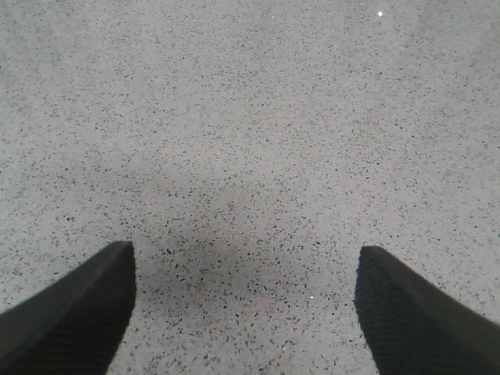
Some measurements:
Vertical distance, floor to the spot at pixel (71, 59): 0.000 meters
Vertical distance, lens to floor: 0.286 meters
